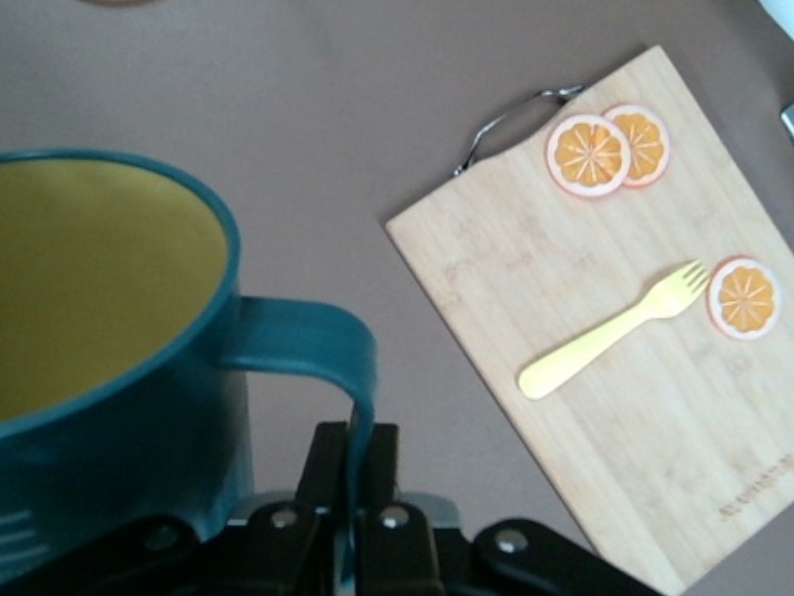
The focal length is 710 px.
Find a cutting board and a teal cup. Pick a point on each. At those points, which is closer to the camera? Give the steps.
Cutting board: at (691, 431), depth ≈ 49.4 cm
Teal cup: at (37, 331), depth ≈ 15.9 cm
Depths: 15.9 < 49.4
Closer: teal cup
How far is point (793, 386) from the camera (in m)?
0.51
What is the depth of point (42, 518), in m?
0.10
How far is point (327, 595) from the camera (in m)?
0.13
